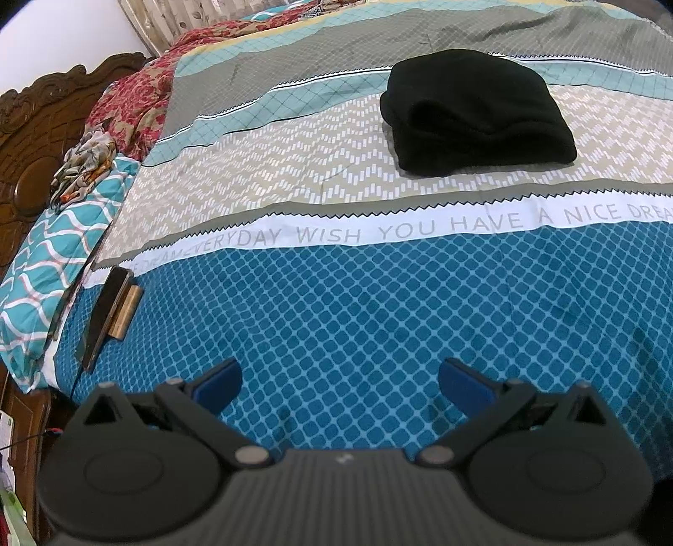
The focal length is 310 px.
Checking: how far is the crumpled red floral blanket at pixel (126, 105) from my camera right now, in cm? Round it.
64 cm
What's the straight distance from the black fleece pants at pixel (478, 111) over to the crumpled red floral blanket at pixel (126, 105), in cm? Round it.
94 cm
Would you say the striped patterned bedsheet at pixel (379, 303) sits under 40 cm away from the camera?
yes
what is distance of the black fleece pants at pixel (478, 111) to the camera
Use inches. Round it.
10 in
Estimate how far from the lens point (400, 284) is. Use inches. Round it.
10 in
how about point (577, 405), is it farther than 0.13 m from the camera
no
